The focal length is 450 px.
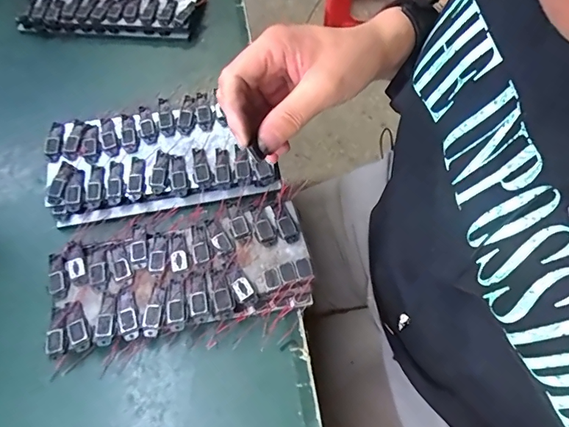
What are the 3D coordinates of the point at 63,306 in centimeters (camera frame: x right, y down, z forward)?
(-16.9, 7.2, 34.9)

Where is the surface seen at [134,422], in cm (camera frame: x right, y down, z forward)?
(-10.8, 15.1, 33.2)

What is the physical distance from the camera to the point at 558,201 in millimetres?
208

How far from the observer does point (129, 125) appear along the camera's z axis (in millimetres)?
408

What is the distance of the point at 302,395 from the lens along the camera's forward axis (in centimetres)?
32.8

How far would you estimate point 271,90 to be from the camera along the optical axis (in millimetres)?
317

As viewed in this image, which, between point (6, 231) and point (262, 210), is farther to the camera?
point (6, 231)

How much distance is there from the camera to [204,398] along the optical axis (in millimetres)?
330

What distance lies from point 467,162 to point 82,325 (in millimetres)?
294

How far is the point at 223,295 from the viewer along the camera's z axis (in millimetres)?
342

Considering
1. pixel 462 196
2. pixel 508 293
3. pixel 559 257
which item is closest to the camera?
pixel 559 257

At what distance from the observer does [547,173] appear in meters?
0.213

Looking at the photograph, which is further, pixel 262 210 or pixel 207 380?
pixel 262 210

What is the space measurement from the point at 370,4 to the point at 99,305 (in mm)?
1492

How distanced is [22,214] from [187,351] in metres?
0.233

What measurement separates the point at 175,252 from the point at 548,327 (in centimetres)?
25.8

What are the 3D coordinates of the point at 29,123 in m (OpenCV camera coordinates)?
(-0.277, -0.098, 0.492)

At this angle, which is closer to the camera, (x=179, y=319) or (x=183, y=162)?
(x=179, y=319)

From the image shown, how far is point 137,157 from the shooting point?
39.9cm

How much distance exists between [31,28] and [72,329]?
1.208ft

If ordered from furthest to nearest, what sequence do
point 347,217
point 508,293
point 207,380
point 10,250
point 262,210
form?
1. point 347,217
2. point 10,250
3. point 262,210
4. point 207,380
5. point 508,293

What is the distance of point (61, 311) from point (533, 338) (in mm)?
320

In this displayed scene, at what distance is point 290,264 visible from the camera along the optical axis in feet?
1.147
